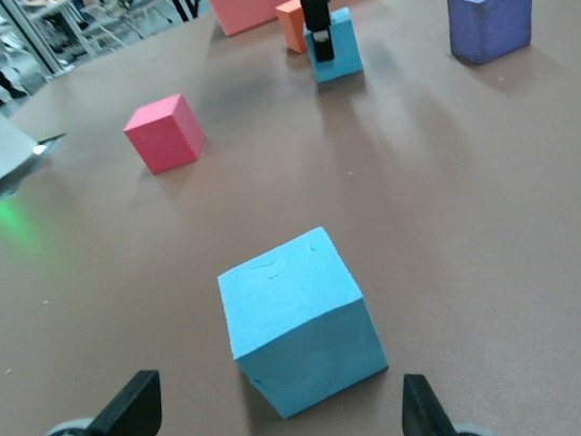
Question: How wide should I open the fingers to get around the pink block seen at x=164, y=131? A rough figure will do.
Answer: 78mm.

Question: Check whether the sky-blue block seen at x=304, y=339 measures more than 30mm from side to side. Reply YES or NO.
Answer: YES.

Question: Range to the orange block seen at x=290, y=12? A rough figure will do.
Answer: 604mm.

Question: Do you think the sky-blue block seen at x=304, y=339 or the pink block seen at x=164, y=131 is closer to the camera?
Answer: The sky-blue block.

